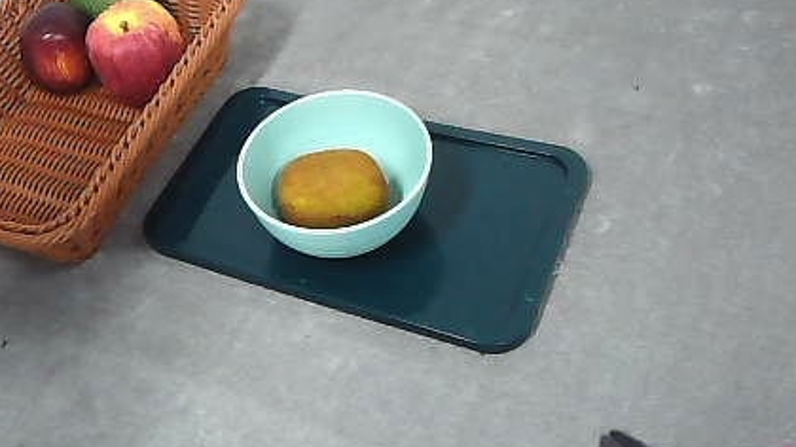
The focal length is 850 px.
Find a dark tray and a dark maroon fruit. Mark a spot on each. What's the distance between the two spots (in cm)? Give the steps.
Dark tray: pixel (497, 249), depth ≈ 52.8 cm
Dark maroon fruit: pixel (57, 48), depth ≈ 63.9 cm
Difference across the image ≈ 33.7 cm
Depth difference = 63.9 - 52.8 = 11.1 cm
Total distance = √(difference across the image² + depth difference²) = √(33.7² + 11.1²) = 35.5 cm
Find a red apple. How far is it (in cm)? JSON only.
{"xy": [133, 48], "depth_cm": 60.6}
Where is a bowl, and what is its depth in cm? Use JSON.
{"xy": [336, 233], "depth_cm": 49.4}
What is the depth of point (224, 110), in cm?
64.9
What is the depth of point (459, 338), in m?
0.49
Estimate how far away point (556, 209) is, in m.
0.54
